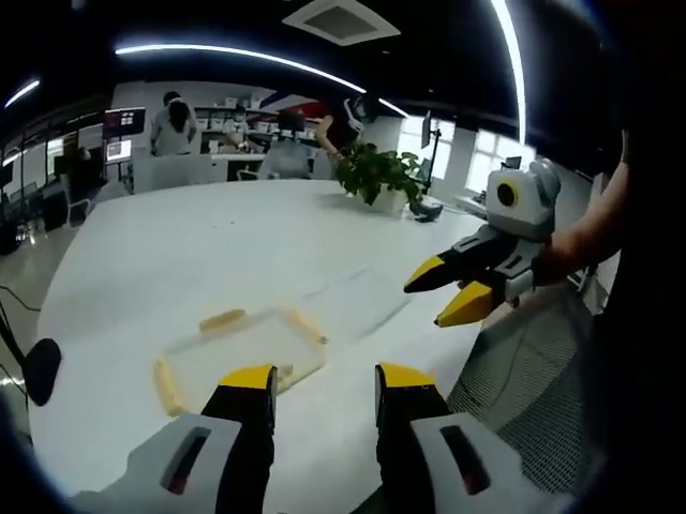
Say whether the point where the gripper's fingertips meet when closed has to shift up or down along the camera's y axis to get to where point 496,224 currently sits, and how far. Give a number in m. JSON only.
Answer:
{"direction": "up", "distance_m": 0.089}

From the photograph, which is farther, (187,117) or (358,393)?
(187,117)

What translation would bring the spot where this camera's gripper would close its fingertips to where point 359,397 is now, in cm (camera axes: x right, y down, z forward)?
(2.8, 9.7, 8.4)

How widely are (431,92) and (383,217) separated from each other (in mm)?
4622

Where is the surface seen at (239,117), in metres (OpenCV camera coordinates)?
(-2.181, -3.211, 4.094)

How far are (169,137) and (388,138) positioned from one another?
17.343 feet

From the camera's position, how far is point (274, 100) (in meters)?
4.33

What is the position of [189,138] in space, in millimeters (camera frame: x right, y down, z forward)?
(-1809, -1484, 2085)

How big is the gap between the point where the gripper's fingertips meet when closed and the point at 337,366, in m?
0.14

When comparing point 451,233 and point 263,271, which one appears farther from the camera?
point 451,233

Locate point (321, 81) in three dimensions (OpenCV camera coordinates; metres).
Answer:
(-0.344, -4.107, 4.100)

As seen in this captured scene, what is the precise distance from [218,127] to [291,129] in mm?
1776

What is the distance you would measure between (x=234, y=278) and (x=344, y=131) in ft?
5.37

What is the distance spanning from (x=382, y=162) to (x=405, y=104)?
5.15 meters

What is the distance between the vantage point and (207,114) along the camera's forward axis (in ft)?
11.97

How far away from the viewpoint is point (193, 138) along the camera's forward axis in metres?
2.23

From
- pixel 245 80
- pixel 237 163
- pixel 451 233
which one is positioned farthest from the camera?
pixel 245 80

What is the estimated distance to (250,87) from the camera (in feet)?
12.75

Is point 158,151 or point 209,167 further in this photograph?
point 158,151

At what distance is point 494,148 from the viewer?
3907 mm

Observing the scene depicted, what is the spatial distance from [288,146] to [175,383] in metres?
3.02

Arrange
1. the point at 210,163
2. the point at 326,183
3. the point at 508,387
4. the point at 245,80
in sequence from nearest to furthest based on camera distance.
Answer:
1. the point at 508,387
2. the point at 210,163
3. the point at 326,183
4. the point at 245,80

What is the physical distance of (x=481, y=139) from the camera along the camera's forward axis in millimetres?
4069

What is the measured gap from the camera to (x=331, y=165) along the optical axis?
1.66 meters

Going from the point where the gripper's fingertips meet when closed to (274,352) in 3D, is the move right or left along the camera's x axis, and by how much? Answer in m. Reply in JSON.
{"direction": "left", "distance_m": 0.069}

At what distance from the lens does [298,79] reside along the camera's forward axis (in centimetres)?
401.8

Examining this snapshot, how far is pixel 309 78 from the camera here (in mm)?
3959
